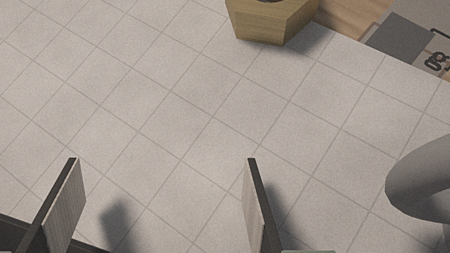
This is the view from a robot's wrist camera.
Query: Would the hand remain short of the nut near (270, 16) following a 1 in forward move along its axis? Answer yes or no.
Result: yes
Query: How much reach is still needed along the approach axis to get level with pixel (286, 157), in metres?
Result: 0.012
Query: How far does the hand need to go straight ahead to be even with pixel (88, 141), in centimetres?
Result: 2.9
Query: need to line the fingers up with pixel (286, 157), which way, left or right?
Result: right
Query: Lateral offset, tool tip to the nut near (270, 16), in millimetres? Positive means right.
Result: +45
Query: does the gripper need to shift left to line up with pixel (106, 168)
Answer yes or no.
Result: yes
